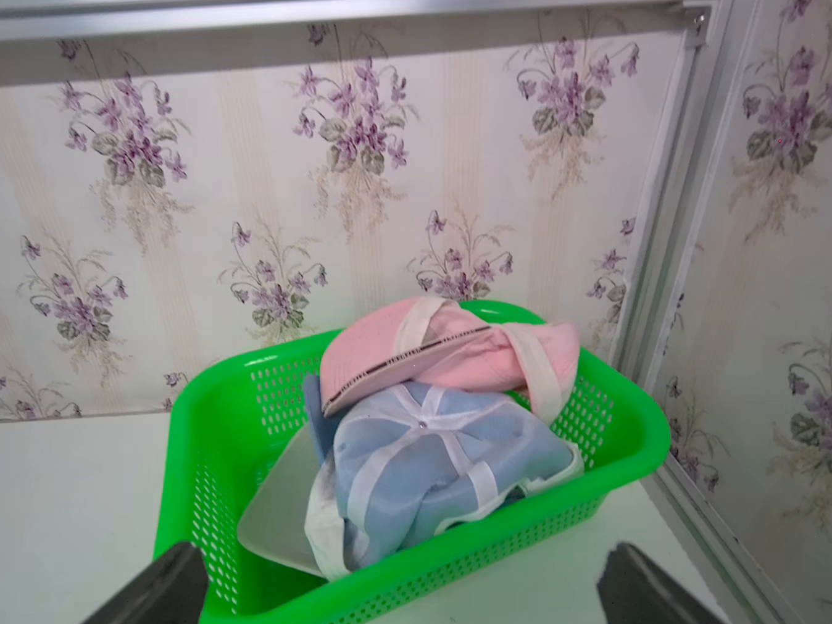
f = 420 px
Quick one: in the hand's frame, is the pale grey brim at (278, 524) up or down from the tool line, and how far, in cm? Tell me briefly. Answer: You'd move 20.9 cm down.
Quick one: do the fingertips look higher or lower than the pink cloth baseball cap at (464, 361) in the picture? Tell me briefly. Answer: In the picture, the fingertips appear lower than the pink cloth baseball cap at (464, 361).
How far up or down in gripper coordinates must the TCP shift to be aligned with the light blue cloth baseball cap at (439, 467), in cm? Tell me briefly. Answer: It's 10.9 cm down.
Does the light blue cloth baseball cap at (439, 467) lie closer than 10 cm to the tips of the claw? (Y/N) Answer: N
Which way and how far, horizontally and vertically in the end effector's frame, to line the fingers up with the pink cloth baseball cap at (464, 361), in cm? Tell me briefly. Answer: You'd move 5.4 cm to the right and 8.2 cm down.
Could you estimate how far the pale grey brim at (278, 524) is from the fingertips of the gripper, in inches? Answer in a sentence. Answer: From the fingertips, the distance to the pale grey brim at (278, 524) comes to 11.6 in.
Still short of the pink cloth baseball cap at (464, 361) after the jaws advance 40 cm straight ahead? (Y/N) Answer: N
